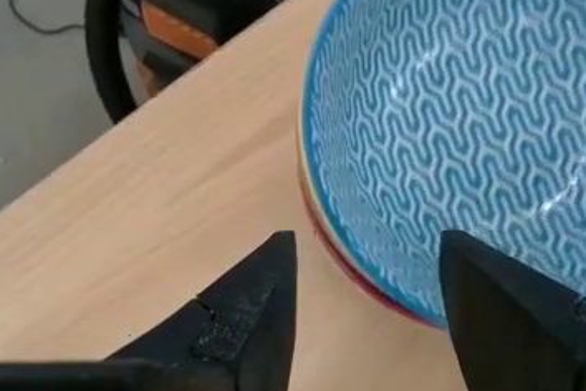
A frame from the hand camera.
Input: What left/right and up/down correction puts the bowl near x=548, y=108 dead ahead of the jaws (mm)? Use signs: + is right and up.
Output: (60, 15)
